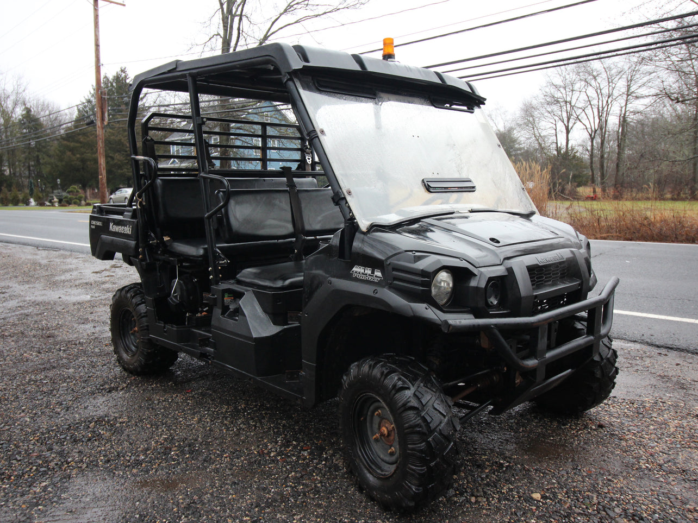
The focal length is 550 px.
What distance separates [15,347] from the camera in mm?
5421

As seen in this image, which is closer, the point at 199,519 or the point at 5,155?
the point at 199,519

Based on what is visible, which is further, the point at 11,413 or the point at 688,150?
the point at 688,150

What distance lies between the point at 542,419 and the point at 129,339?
345cm

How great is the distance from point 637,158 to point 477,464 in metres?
27.4

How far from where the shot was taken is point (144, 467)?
10.2ft

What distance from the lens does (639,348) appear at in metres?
5.10

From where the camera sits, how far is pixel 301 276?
3377 mm

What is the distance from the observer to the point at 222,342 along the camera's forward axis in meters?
3.51

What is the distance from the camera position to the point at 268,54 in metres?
2.95

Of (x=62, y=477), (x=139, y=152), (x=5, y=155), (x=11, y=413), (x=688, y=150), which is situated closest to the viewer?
(x=62, y=477)

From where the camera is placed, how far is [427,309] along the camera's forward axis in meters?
2.37

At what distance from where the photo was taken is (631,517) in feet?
8.57

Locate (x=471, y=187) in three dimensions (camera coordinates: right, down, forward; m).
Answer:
(0.75, -0.45, 3.37)

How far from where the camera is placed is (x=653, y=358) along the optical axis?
4831mm

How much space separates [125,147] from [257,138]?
4953 cm

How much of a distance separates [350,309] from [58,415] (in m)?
2.42

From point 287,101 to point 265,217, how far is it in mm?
1159

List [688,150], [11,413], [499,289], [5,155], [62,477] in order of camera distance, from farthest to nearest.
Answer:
[5,155]
[688,150]
[11,413]
[62,477]
[499,289]

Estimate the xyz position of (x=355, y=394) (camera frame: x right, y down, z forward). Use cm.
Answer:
(3, 68, 277)

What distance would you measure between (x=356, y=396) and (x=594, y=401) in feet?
5.53

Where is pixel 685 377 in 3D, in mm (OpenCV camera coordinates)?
(2668, 922, 4370)
